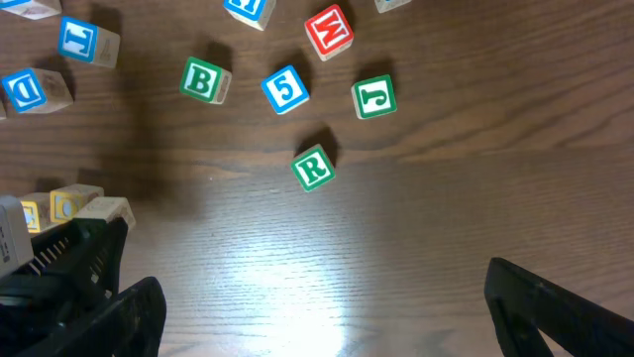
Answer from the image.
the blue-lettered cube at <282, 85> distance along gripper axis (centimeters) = 20
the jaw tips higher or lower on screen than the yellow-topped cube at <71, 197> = lower
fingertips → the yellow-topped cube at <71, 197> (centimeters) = 29
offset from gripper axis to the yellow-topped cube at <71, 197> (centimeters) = 22 to the left, 7 down
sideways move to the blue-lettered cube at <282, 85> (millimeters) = 27 to the left
